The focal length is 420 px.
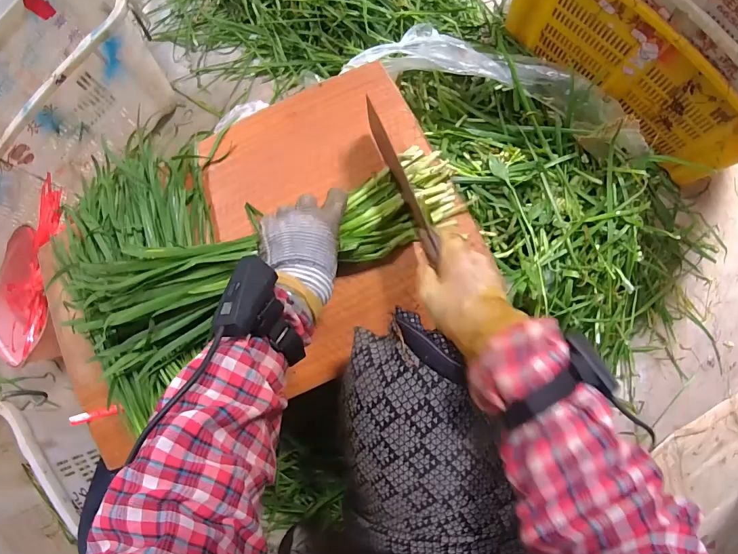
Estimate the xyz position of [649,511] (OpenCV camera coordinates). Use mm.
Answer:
(188, 167, 205)

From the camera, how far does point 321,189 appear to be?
0.493 m

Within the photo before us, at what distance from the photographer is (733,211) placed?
764 mm

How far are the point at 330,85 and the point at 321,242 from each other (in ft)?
0.777

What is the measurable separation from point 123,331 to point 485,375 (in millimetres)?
398

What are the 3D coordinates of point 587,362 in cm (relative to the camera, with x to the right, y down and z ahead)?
(18.4, 7.5, 31.4)

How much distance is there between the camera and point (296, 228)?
1.345 ft

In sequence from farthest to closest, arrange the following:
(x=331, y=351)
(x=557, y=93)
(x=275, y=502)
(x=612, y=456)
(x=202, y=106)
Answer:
(x=202, y=106)
(x=275, y=502)
(x=557, y=93)
(x=331, y=351)
(x=612, y=456)

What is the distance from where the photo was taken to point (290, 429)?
0.668 meters

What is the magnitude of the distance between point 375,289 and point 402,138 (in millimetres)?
194

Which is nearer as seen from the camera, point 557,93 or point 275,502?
point 557,93

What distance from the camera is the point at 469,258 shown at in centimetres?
35.9

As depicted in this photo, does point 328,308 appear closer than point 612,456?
No

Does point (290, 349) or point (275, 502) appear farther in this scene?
point (275, 502)

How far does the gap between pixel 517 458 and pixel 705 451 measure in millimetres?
862

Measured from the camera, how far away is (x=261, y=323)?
32.4 centimetres

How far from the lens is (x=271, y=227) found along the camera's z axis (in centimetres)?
41.8

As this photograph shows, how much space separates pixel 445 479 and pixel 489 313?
0.499 feet

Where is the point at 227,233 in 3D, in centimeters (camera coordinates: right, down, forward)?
(-17.5, -5.1, 49.2)

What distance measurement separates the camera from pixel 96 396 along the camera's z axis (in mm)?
464

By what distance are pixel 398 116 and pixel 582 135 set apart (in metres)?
0.319

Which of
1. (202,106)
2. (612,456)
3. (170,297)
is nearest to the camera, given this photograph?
(612,456)

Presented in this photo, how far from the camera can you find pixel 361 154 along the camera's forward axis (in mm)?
494
